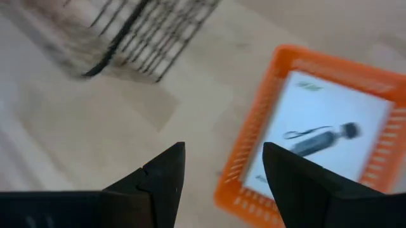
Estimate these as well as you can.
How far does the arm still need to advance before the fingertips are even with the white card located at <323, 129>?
Approximately 0.07 m.
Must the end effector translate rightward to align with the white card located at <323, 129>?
Yes.
